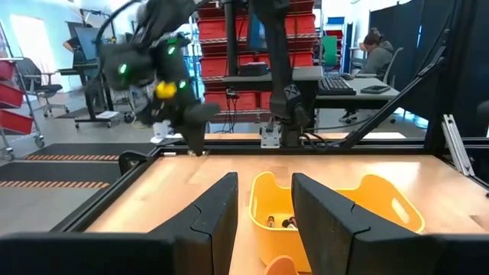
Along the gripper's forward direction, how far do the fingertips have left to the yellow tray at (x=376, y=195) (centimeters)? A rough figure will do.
23 cm
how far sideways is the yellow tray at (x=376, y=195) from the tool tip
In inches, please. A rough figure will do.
Right 7 in
